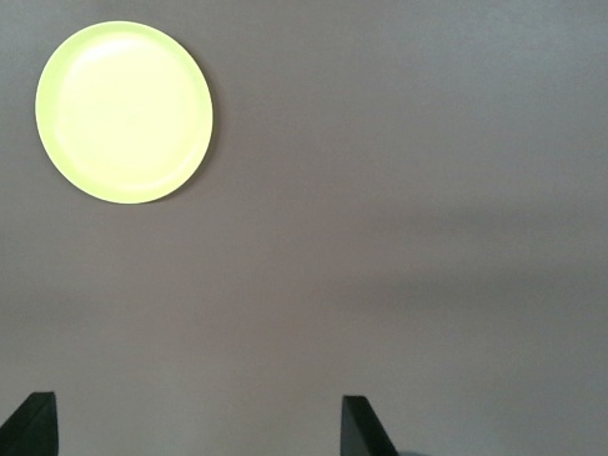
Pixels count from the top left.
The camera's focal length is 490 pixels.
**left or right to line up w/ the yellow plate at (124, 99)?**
left

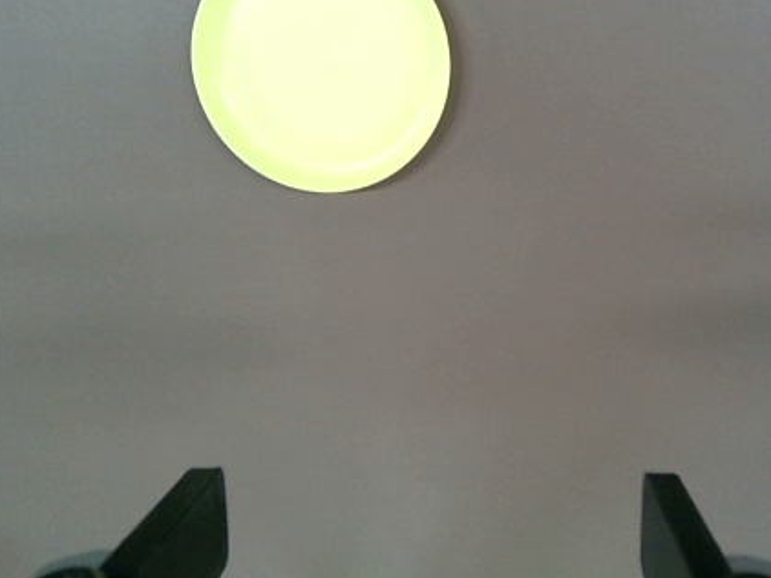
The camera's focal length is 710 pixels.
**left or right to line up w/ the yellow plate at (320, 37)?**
left

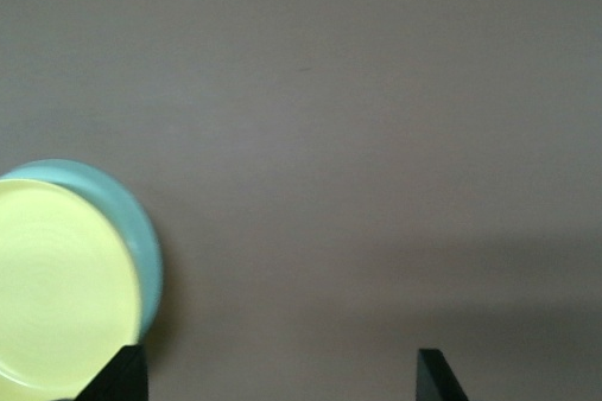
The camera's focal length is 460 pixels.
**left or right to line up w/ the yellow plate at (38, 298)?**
left

